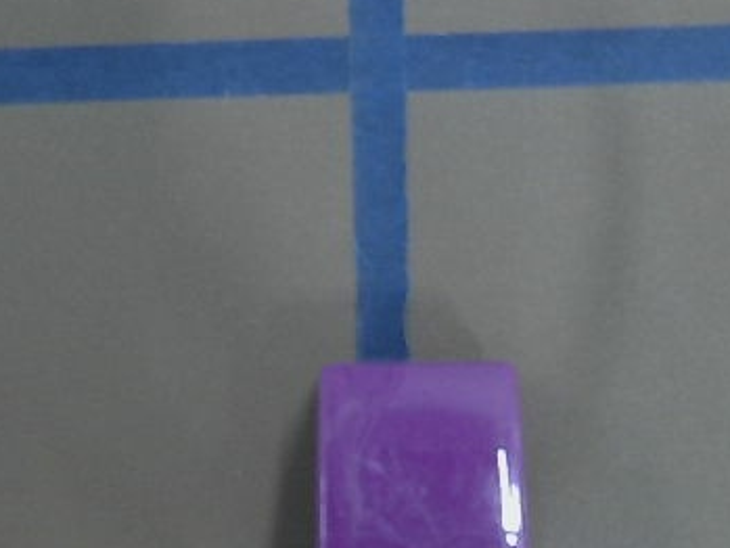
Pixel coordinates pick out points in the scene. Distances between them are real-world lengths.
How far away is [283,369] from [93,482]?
0.041 metres

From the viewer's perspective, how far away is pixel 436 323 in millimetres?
177

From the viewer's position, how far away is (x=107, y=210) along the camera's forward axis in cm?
17.9

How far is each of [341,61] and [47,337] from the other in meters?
0.074

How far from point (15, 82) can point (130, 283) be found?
42 mm

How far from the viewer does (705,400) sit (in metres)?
0.176

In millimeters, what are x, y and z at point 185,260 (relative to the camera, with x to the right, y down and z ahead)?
(-33, -2, 178)

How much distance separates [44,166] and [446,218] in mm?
74

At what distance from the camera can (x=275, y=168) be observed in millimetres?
179

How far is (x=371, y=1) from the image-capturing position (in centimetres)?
17.9

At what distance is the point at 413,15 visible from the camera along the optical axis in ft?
0.588

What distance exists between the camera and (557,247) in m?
0.177

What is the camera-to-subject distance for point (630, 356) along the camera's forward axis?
0.176 metres

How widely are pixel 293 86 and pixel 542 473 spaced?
0.084m

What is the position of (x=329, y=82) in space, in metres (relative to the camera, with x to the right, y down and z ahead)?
(-0.006, -0.034, 0.179)

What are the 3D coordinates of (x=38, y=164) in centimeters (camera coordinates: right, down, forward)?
(-6.0, -2.0, 18.0)

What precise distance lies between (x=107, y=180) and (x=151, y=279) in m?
0.020

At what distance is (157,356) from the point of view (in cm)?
17.8
